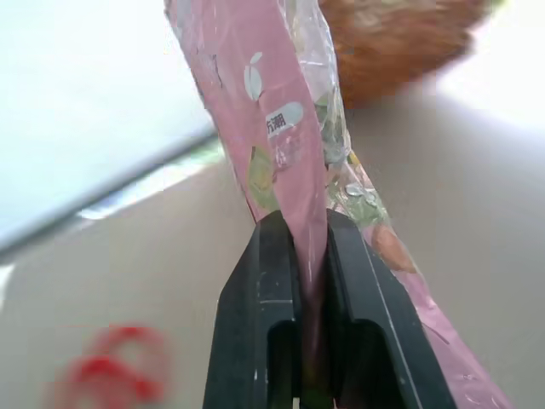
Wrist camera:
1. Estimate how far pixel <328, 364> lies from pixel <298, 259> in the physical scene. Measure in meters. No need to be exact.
0.02m
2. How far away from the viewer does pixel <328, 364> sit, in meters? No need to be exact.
0.07m
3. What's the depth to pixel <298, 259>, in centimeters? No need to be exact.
7cm
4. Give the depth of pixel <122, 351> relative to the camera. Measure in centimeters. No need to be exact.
29cm
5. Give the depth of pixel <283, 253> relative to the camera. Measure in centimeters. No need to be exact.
7cm
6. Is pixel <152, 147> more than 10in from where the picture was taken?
yep
